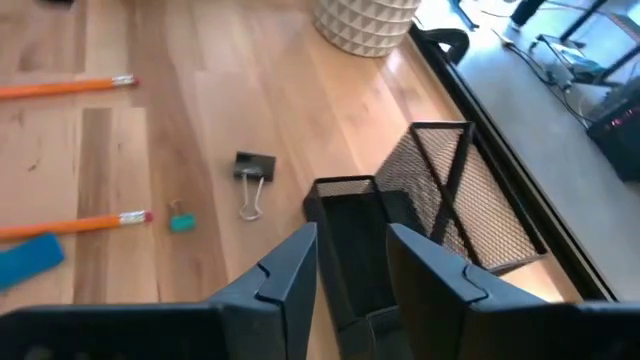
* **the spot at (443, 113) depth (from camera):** 40.7 centimetres
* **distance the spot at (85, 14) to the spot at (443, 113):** 39.5 centimetres
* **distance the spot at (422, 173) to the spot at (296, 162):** 11.9 centimetres
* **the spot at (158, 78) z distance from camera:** 29.3 centimetres
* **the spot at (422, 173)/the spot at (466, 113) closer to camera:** The spot at (422, 173)
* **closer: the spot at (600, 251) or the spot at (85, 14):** The spot at (85, 14)
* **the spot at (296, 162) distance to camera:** 29.2 centimetres
